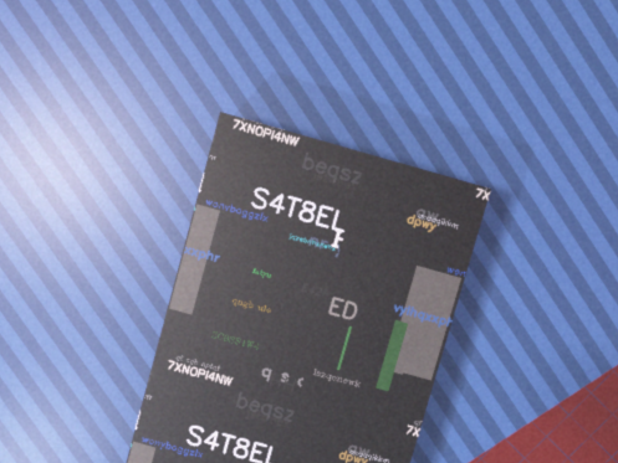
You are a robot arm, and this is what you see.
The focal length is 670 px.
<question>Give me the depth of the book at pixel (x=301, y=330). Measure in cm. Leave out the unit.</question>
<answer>33.1</answer>
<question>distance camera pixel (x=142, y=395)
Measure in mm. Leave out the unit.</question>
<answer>369</answer>
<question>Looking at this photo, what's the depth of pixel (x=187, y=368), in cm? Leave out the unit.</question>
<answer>33.4</answer>
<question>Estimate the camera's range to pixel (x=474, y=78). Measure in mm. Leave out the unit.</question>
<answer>353</answer>
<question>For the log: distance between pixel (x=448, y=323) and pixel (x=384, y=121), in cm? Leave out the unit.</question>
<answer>11.2</answer>
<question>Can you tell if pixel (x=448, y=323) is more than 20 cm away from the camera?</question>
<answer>yes</answer>
